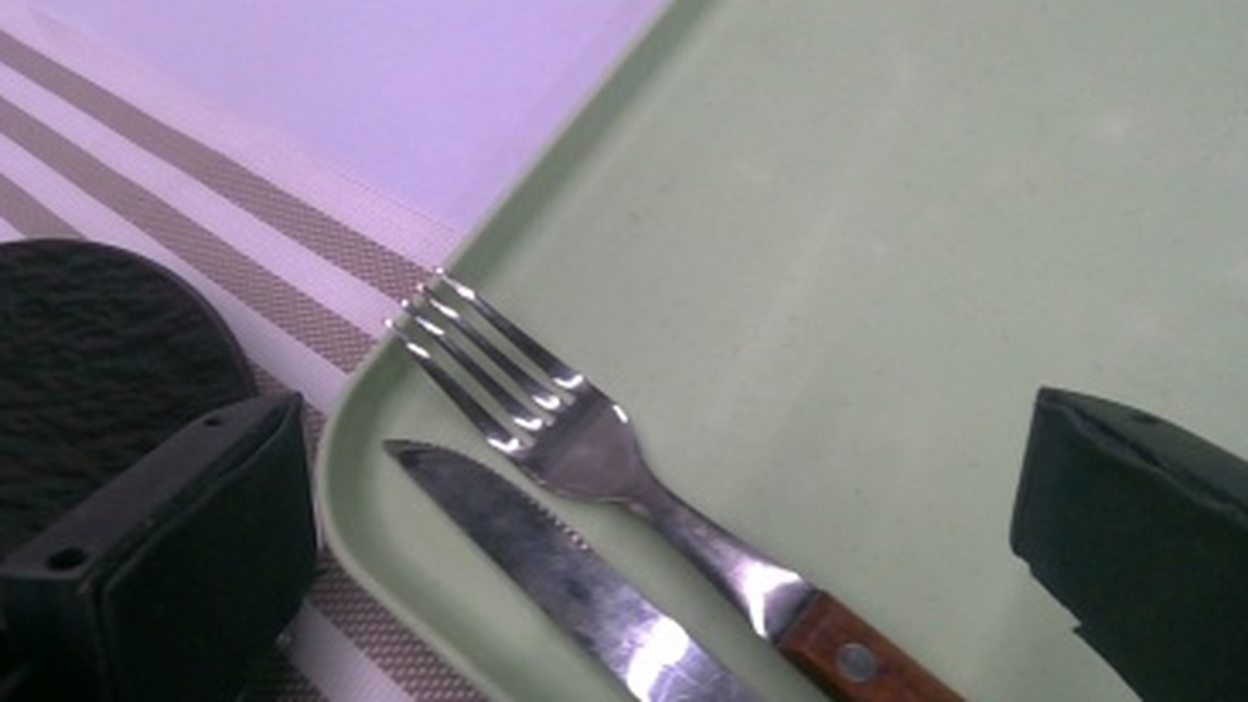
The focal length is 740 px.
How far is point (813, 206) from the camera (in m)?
0.17
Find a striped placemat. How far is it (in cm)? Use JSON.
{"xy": [35, 141], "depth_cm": 26.2}
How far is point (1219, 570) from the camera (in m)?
0.06
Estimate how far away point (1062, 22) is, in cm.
18.3
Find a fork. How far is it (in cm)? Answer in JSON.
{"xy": [554, 424], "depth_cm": 16.5}
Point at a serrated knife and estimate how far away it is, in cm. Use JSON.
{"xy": [625, 632], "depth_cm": 14.1}
